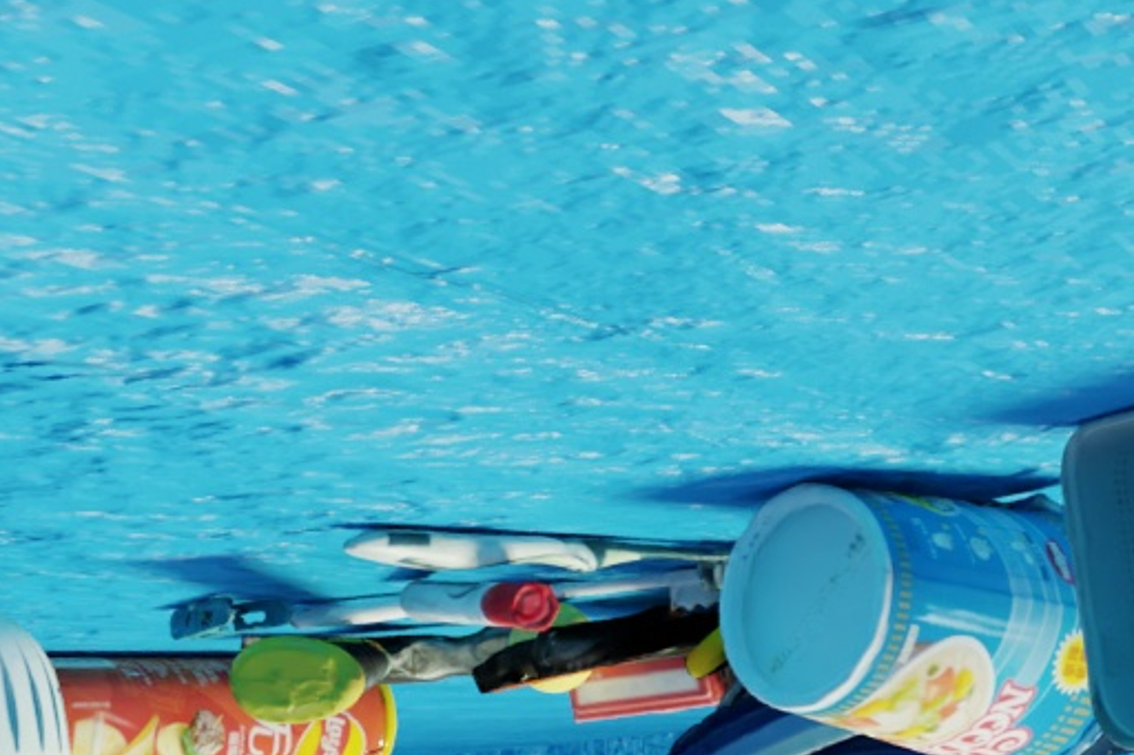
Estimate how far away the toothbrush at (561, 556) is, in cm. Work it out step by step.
Opposite edges: (345, 547), (725, 561)
Physical size parallel to the image plane ≈ 13.0 cm
Size in pixels = √((725 - 345)² + (561 - 547)²) = 380 px
Focal length ≈ 2030 px
Distance = focal length · physical size / size in pixels = 2030 · 13.0 / 380 = 69.4 cm
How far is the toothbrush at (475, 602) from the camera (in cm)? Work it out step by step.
Opposite edges: (287, 613), (716, 589)
Physical size parallel to the image plane ≈ 17.5 cm
Size in pixels = √((716 - 287)² + (613 - 589)²) = 430 px
Distance = focal length · physical size / size in pixels = 2030 · 17.5 / 430 = 82.6 cm
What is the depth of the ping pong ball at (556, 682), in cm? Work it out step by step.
Opposite edges: (581, 608), (539, 693)
Physical size parallel to the image plane ≈ 4.3 cm
Size in pixels = √((581 - 539)² + (693 - 608)²) = 95 px
Distance = focal length · physical size / size in pixels = 2030 · 4.3 / 95 = 91.9 cm
